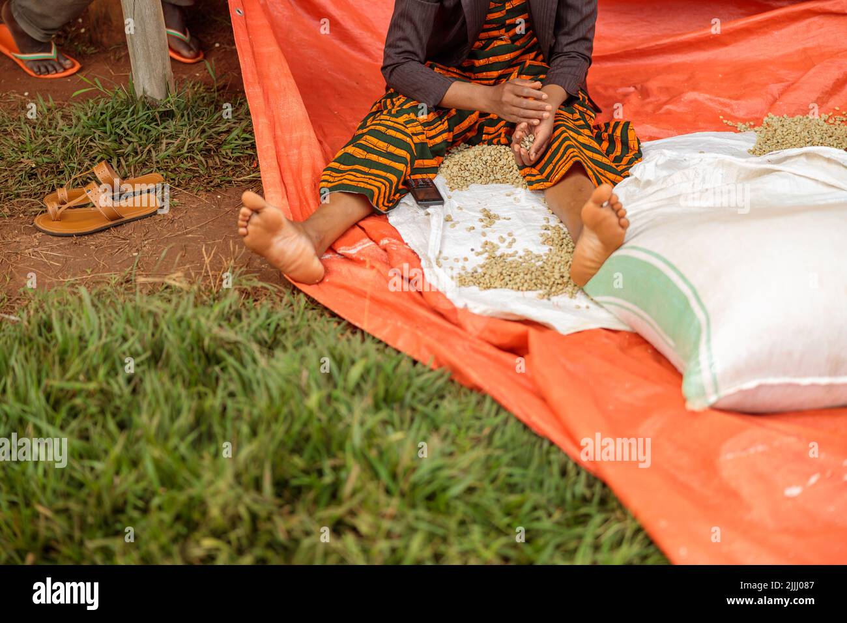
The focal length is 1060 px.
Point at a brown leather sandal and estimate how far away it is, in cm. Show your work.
Pixel: (104, 202)
Opposite edges: (34, 221), (163, 180)
Apparent size = sqrt((163 - 34)^2 + (221 - 180)^2) = 135 px
Physical size ≈ 25.0 cm
Depth = focal length * physical size / apparent size = 1060 * 25.0 / 135 = 196.3 cm
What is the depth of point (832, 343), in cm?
146.4
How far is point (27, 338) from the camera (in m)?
1.59
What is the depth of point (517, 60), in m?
2.02
